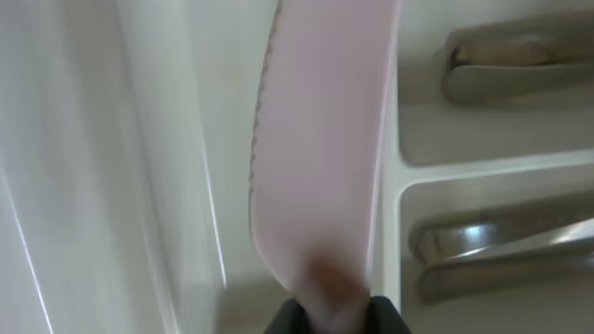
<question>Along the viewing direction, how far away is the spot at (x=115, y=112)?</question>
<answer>19.8 centimetres</answer>
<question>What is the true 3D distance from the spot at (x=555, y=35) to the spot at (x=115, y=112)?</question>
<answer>18.6 centimetres</answer>
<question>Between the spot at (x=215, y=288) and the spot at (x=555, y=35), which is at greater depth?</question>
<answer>The spot at (x=215, y=288)</answer>
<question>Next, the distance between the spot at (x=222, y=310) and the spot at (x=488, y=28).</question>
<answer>17.5 centimetres</answer>
